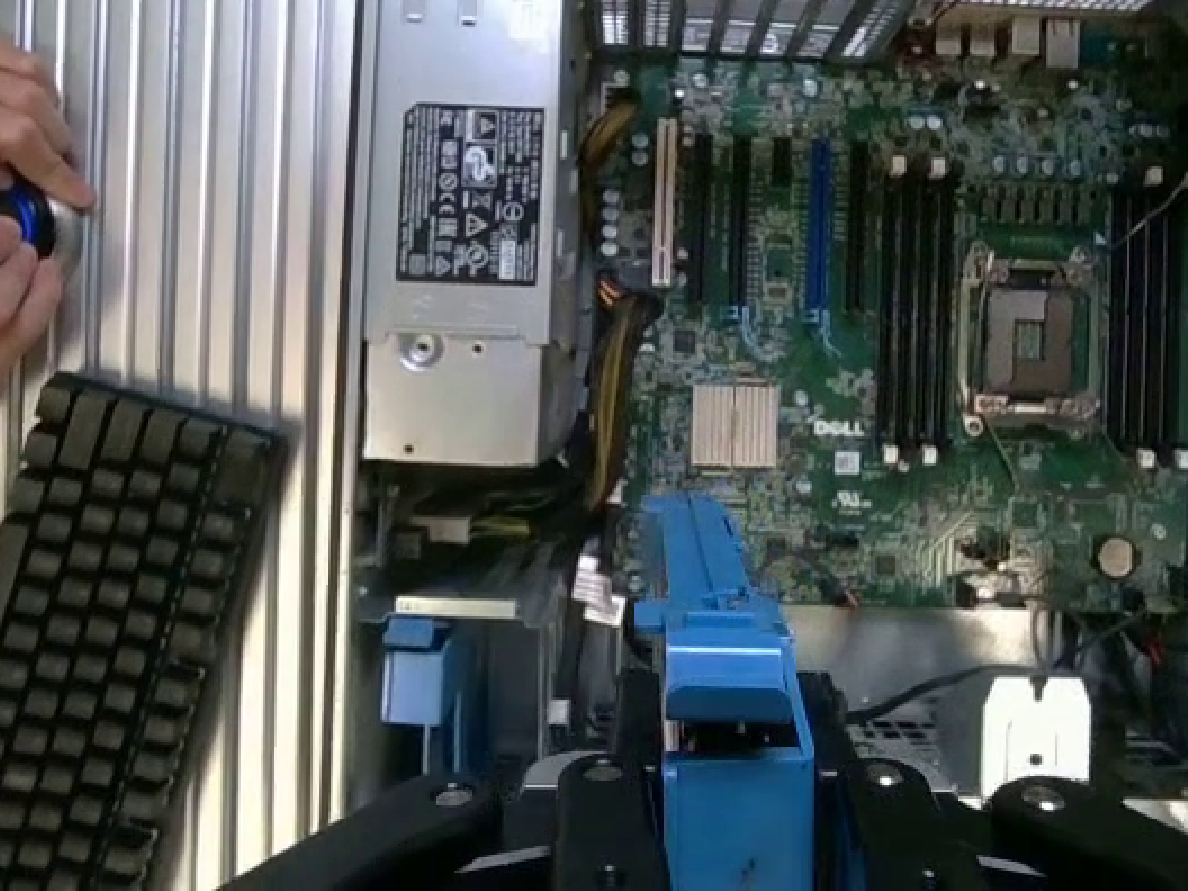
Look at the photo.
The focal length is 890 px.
The width across the black label at (469, 205) works out to 2.0 inches.
Looking at the keyboard at (140, 498) and the black label at (469, 205), what sits nearer the lens is the black label.
